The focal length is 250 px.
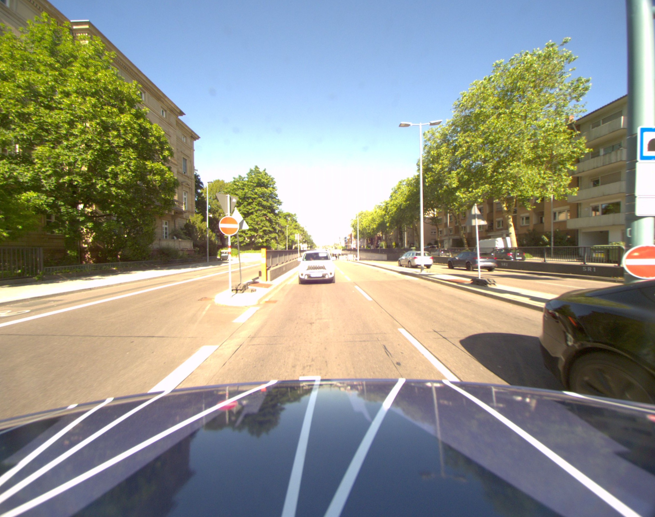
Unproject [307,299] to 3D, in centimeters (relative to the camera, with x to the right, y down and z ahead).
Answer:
(-78, 147, 899)

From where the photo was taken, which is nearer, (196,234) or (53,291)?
(53,291)

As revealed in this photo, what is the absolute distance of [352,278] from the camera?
14085 millimetres

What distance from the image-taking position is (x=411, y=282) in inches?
465

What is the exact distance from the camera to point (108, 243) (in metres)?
14.8

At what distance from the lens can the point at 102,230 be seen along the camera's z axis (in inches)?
490

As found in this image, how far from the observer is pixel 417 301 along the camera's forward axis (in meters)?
7.69

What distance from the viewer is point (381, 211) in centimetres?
6892

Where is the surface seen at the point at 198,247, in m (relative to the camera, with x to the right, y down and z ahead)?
(-15.28, -1.30, 28.57)

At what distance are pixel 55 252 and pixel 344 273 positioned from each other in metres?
18.5

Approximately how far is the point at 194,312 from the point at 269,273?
5347 millimetres

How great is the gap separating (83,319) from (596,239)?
40531mm

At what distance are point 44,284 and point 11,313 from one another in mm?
5556

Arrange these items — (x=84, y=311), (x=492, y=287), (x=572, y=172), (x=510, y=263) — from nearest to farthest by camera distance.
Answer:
(x=84, y=311) < (x=492, y=287) < (x=510, y=263) < (x=572, y=172)

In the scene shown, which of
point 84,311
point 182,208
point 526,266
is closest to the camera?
point 84,311

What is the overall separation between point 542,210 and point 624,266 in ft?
120

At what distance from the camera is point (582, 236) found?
89.4ft

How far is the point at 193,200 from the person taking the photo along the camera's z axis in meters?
31.2

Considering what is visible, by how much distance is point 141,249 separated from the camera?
16.5 metres

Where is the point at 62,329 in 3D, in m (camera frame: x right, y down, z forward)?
(-5.82, 1.55, 5.25)

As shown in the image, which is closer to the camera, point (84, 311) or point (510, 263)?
point (84, 311)

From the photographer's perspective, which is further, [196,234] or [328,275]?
[196,234]

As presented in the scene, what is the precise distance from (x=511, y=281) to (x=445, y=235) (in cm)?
4431
